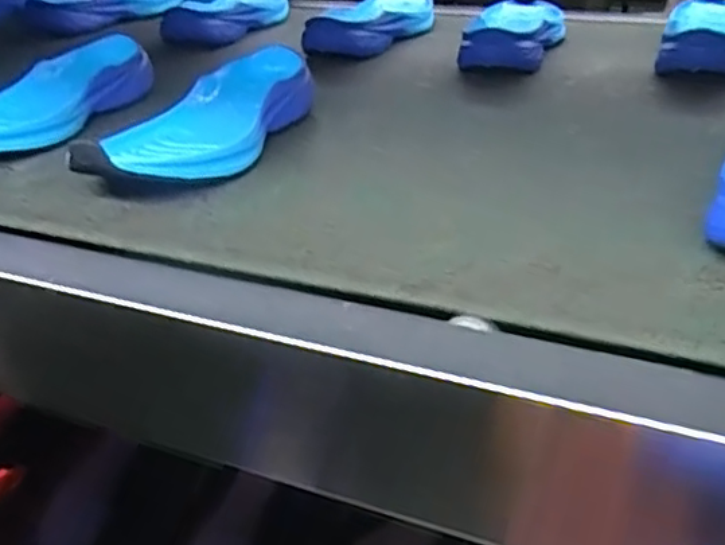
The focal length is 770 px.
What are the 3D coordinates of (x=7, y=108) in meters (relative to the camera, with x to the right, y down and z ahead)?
(-0.305, -0.141, 0.684)

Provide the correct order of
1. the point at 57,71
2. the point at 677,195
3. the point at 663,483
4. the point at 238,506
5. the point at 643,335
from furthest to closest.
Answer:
the point at 238,506 > the point at 57,71 > the point at 663,483 > the point at 677,195 > the point at 643,335

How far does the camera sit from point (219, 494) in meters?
0.84

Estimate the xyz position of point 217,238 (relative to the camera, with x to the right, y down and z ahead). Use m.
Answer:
(-0.087, -0.020, 0.471)

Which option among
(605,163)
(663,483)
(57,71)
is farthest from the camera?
(57,71)

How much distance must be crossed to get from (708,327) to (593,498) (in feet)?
1.01

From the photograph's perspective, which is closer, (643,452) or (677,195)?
(677,195)

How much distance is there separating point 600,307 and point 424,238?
118 millimetres

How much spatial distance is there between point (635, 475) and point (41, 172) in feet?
1.70

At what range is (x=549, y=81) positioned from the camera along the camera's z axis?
740mm

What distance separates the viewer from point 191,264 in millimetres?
443

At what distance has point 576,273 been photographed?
0.41 m

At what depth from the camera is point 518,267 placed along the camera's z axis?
1.377 ft

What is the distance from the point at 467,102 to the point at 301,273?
32.9 cm

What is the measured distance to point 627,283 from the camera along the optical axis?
0.40 meters

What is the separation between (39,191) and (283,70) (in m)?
0.21

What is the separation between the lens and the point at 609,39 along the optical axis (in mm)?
886

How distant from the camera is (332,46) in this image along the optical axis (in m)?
0.83

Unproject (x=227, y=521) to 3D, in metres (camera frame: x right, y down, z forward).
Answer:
(-0.145, 0.268, 0.829)

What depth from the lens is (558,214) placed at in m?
0.47

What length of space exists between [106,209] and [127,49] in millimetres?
288

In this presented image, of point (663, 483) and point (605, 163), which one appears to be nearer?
point (605, 163)

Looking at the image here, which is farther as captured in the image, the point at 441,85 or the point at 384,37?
the point at 384,37
